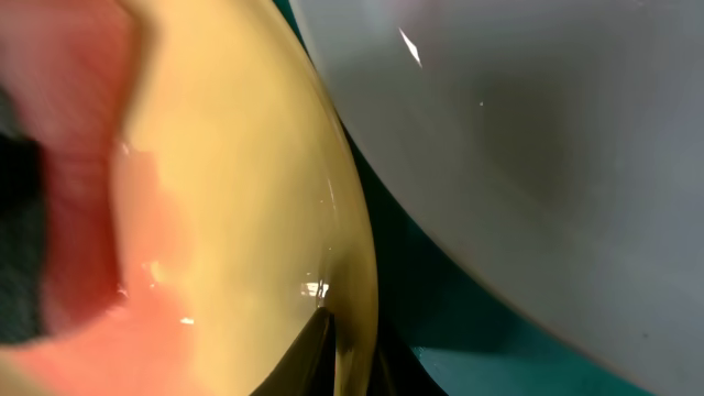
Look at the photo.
Question: Guess how far the spot at column 344, row 81 is from the lens. Roughly is fine.
Answer: 8 centimeters

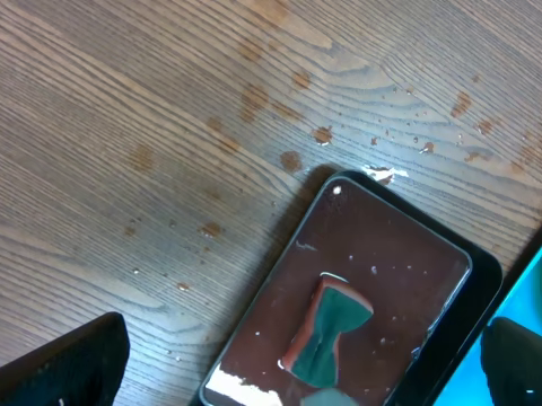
Question: Guess how far the spot at column 166, row 352 is from the lens. Roughly is fine.
Answer: 35 centimeters

